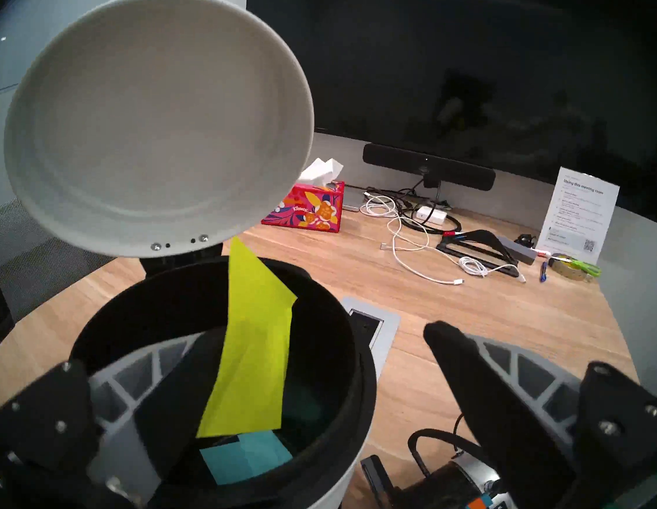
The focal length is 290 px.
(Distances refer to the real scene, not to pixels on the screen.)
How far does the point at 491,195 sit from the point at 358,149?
0.555 m

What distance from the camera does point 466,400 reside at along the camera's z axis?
0.081m

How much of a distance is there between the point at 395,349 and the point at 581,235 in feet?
2.639

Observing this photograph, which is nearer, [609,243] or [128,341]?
[128,341]

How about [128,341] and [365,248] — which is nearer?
[128,341]

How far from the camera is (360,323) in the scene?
51.0 centimetres

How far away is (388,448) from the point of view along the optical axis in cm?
32.6

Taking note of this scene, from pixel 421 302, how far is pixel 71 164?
0.579 m

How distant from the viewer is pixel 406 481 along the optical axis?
0.291 m

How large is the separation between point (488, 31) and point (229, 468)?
114.3cm

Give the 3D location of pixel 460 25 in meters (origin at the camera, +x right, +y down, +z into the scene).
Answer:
(0.399, -0.695, 0.735)

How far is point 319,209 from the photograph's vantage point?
0.778 meters

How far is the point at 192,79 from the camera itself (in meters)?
0.149

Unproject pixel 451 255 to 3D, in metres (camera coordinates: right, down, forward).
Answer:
(0.341, 0.002, 0.765)

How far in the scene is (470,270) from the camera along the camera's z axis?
27.61 inches

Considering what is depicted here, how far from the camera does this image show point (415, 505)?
19.0 centimetres

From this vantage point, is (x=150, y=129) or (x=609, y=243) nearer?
(x=150, y=129)

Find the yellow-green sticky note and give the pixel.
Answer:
(250, 350)

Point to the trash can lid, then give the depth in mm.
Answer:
[159,128], 168 mm
